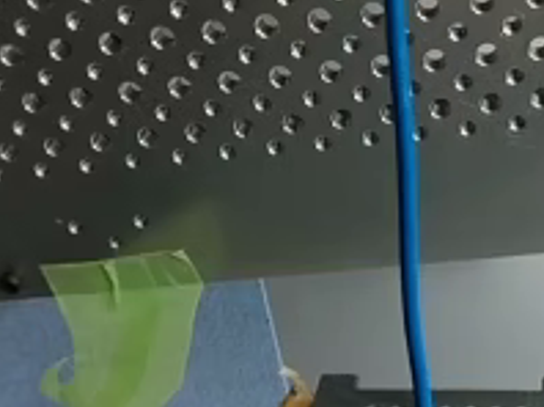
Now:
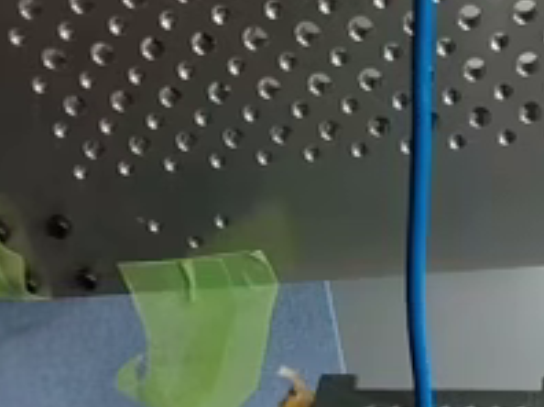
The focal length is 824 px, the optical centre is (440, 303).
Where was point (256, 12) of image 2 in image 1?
[162, 11]
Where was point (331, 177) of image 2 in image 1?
[251, 174]
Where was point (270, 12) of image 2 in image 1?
[175, 11]
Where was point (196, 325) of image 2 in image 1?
[122, 327]
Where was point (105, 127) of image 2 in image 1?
[18, 130]
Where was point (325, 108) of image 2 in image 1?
[239, 106]
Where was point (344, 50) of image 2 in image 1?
[252, 49]
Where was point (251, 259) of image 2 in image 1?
[173, 259]
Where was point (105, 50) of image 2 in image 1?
[13, 52]
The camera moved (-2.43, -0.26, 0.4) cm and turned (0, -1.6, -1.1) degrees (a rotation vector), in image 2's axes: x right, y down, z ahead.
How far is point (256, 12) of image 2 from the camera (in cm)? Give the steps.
Match in image 1: (162, 11)
Lens distortion: small
Without the rotation = (162, 11) rotated by (0, 1.6, 1.1) degrees = (193, 9)
Parallax in x = 193 - 256 = -63 px
Pixels from centre = 193 - 440 = -247 px
Depth = (focal length · move right - pixels from centre · move ahead) / parallax = (824 · (-2.43) - (-247) · 0.4) / (-63) = (-2002.32 - (-98.8)) / (-63) = -1903.52 / (-63) = 30.2 cm
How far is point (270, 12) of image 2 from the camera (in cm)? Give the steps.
Match in image 1: (175, 11)
Lens distortion: small
Without the rotation = (175, 11) rotated by (0, 1.6, 1.1) degrees = (206, 9)
Parallax in x = 206 - 270 = -64 px
Pixels from centre = 206 - 440 = -234 px
Depth = (focal length · move right - pixels from centre · move ahead) / parallax = (824 · (-2.43) - (-234) · 0.4) / (-64) = (-2002.32 - (-93.6)) / (-64) = -1908.72 / (-64) = 29.8 cm
